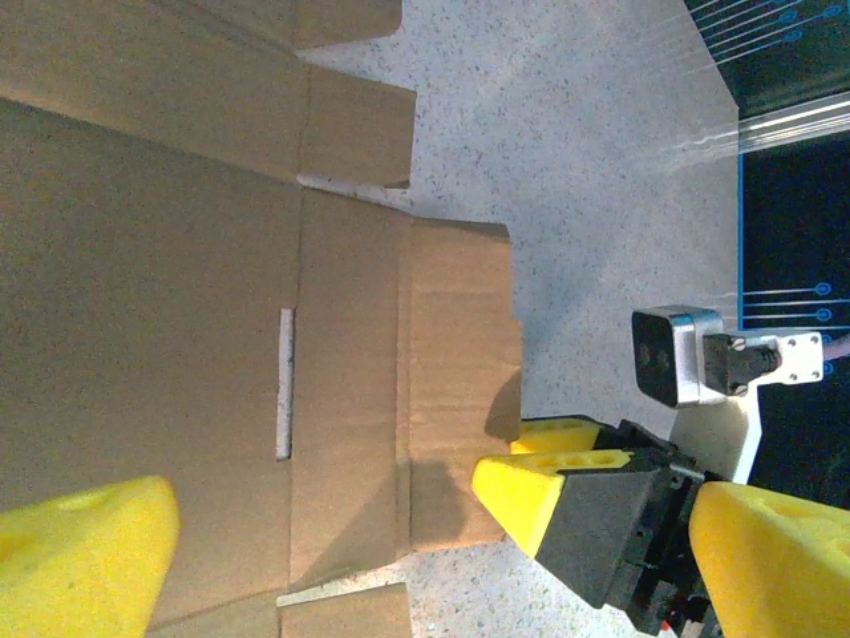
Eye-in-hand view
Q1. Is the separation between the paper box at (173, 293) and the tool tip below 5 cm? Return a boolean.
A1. False

